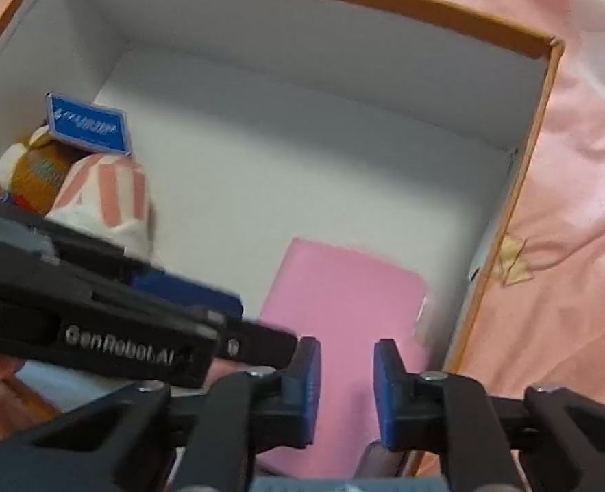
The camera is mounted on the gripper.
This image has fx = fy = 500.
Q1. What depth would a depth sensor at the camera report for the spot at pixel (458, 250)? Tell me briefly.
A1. Seen from the camera, the spot at pixel (458, 250) lies at a depth of 10.6 inches.

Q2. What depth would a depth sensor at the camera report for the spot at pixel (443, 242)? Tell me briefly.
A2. Seen from the camera, the spot at pixel (443, 242) lies at a depth of 10.7 inches.

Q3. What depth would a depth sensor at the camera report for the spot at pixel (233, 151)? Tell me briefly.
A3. Seen from the camera, the spot at pixel (233, 151) lies at a depth of 12.3 inches.

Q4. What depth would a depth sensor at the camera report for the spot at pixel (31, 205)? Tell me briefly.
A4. Seen from the camera, the spot at pixel (31, 205) lies at a depth of 10.7 inches.

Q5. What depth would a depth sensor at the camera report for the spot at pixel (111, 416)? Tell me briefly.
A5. Seen from the camera, the spot at pixel (111, 416) lies at a depth of 3.1 inches.

